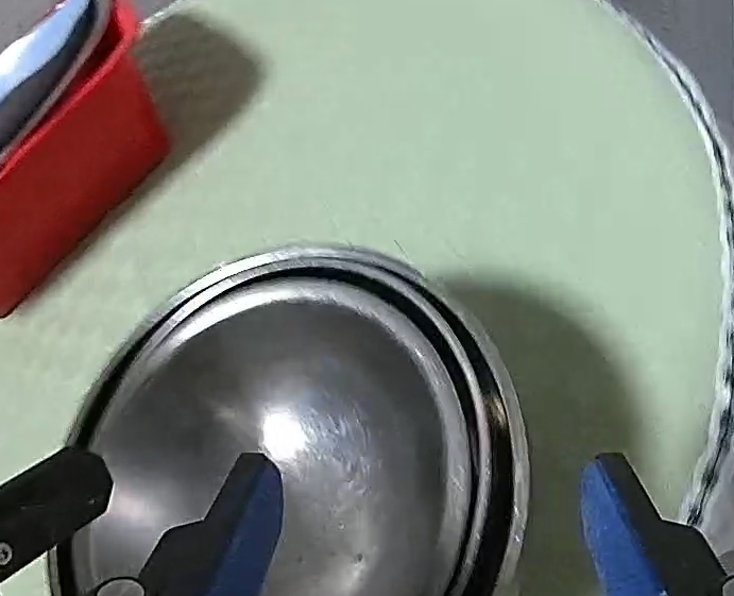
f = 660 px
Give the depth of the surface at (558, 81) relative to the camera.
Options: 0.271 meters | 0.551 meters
0.271 meters
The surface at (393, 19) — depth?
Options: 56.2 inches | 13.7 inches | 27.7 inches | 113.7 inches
13.7 inches
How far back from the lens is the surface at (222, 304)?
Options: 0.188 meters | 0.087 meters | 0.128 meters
0.188 meters
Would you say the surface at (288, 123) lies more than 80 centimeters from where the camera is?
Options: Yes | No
No
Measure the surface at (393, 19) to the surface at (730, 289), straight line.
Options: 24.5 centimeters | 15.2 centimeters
24.5 centimeters
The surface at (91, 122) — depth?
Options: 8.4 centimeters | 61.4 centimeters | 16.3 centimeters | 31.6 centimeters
31.6 centimeters
